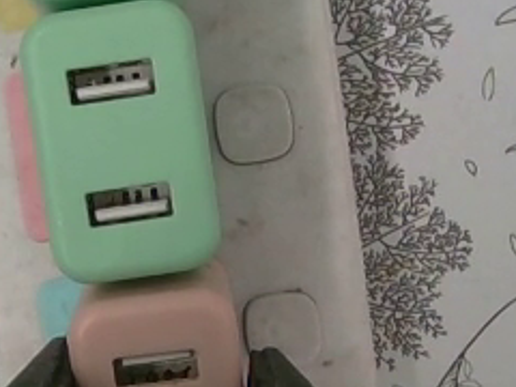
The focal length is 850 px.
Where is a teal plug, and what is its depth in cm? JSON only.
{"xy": [123, 155], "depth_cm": 12.2}
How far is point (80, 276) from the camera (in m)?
0.124
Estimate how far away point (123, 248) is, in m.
0.123
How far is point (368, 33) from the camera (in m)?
0.195
